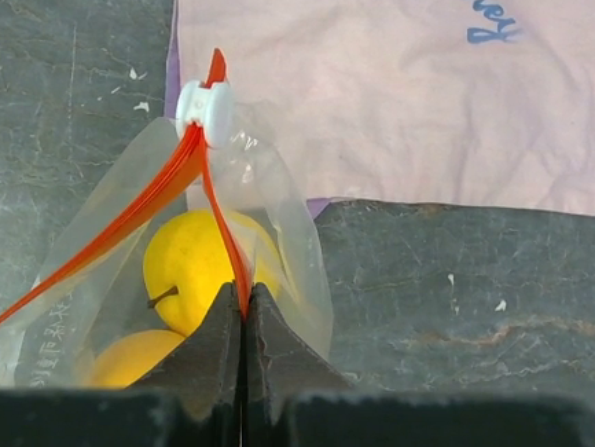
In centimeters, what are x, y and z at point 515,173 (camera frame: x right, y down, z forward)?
(17.1, -3.9, 43.6)

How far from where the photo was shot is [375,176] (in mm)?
406

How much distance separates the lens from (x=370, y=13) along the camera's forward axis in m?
0.403

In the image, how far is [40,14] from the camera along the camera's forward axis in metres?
0.368

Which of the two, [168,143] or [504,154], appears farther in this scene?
[504,154]

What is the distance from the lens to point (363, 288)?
0.408 meters

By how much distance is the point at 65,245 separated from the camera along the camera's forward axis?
0.358 m

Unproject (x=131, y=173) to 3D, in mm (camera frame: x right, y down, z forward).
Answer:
(-118, -35, 373)

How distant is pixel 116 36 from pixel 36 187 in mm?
124

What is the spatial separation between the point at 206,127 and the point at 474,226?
35.1 cm

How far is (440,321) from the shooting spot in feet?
1.379

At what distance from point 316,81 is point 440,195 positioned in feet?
0.419

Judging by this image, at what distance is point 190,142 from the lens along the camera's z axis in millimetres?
124

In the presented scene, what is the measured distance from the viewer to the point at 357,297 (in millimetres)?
406

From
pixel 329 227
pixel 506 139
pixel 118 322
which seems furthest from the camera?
pixel 506 139

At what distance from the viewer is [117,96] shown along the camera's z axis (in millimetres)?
376

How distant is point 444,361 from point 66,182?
0.309m

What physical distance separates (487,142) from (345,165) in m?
0.117

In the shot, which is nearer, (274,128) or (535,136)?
(274,128)

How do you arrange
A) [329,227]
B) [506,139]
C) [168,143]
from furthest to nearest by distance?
[506,139]
[329,227]
[168,143]

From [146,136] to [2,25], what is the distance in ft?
0.422

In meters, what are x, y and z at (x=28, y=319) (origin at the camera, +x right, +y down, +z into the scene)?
(-0.181, 0.065, 0.344)
